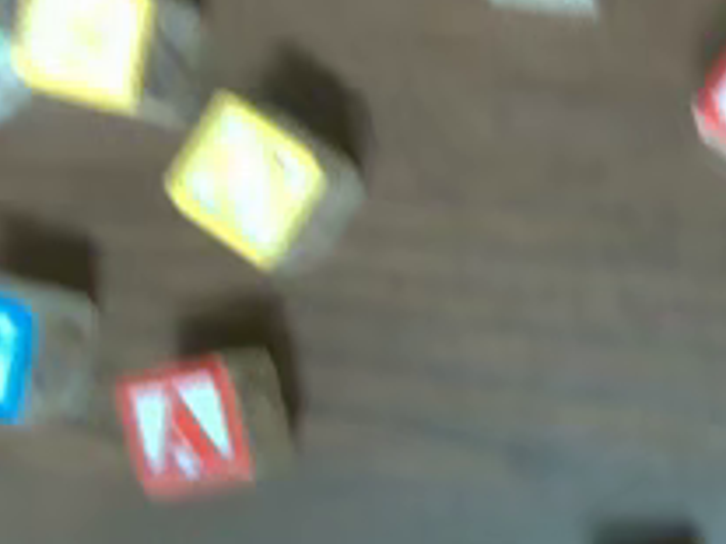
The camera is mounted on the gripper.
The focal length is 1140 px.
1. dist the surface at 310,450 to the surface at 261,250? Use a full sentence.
The actual distance between the surface at 310,450 and the surface at 261,250 is close to 63 millimetres.
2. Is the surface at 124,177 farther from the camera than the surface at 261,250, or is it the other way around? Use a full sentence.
Between the surface at 124,177 and the surface at 261,250, the object deeper in the scene is the surface at 124,177.
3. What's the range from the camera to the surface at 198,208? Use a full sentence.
Relative to the camera, the surface at 198,208 sits at a depth of 299 millimetres.
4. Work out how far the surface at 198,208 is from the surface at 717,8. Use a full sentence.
The actual distance between the surface at 198,208 and the surface at 717,8 is close to 139 millimetres.
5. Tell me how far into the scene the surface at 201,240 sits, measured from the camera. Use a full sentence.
The range from the camera to the surface at 201,240 is 333 millimetres.
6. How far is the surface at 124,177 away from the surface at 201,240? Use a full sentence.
Going straight from the surface at 124,177 to the surface at 201,240 covers 27 millimetres.
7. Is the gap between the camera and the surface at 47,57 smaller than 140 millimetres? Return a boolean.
False
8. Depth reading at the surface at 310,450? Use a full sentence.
The distance between the lens and the surface at 310,450 is 325 millimetres.
